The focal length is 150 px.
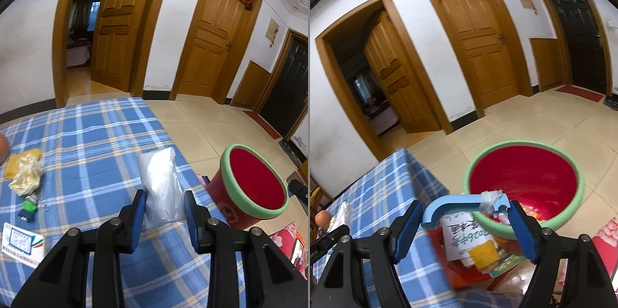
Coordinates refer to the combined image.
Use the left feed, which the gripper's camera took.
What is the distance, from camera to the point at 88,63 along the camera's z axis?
250.8 centimetres

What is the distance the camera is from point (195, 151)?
114.2 centimetres

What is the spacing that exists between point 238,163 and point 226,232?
1.422 feet

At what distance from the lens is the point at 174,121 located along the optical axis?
1.402 meters

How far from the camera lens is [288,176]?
3.721 feet

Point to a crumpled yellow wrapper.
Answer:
(27, 175)

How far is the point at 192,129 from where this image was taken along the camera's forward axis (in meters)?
1.354

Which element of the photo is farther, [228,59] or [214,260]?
[228,59]

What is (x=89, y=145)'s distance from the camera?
26.1cm

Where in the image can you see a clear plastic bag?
(162, 186)

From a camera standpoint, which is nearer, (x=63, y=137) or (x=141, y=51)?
(x=63, y=137)

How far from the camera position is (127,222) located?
3.03 inches

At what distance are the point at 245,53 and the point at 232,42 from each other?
0.793 ft

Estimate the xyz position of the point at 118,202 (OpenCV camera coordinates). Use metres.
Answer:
(-0.052, 0.069, 0.197)

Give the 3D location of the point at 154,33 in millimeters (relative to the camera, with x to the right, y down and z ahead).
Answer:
(-23, -1162, 1058)

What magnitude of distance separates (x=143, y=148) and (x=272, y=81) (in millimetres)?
2923

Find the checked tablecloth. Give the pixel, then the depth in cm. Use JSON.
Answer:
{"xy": [92, 146], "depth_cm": 26.0}

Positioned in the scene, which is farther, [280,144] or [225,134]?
[280,144]

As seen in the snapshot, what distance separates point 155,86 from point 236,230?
5.522 ft

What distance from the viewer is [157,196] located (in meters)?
0.116

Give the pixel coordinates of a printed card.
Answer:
[23, 244]
